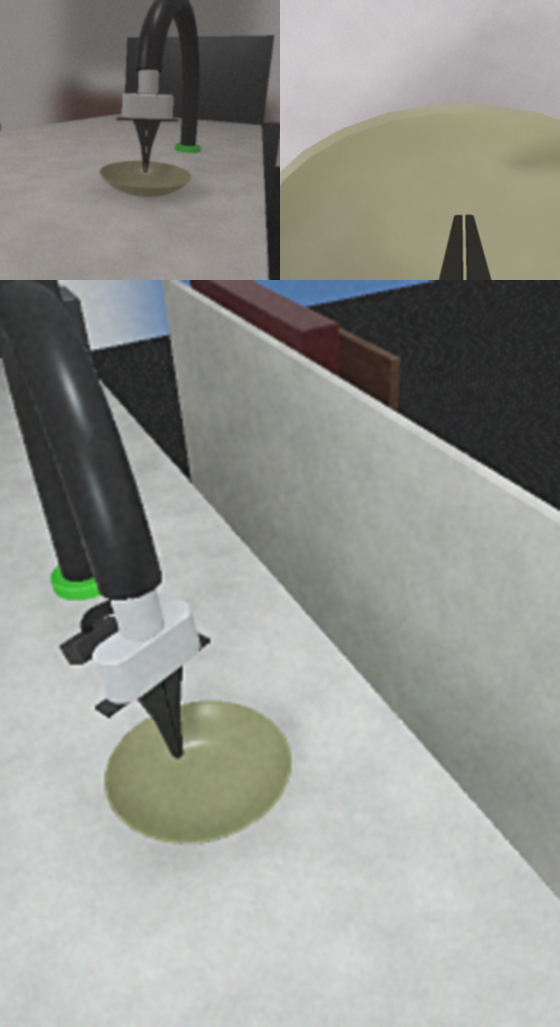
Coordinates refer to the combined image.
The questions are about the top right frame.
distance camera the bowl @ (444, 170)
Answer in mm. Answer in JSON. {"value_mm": 140}
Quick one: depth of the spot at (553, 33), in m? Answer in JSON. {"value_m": 0.11}
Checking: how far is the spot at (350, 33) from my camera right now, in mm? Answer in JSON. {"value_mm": 118}
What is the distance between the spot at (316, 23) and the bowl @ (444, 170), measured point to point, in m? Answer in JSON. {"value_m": 0.08}
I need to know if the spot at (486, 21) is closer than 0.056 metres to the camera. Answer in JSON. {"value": false}
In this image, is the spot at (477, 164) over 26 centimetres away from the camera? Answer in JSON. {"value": false}
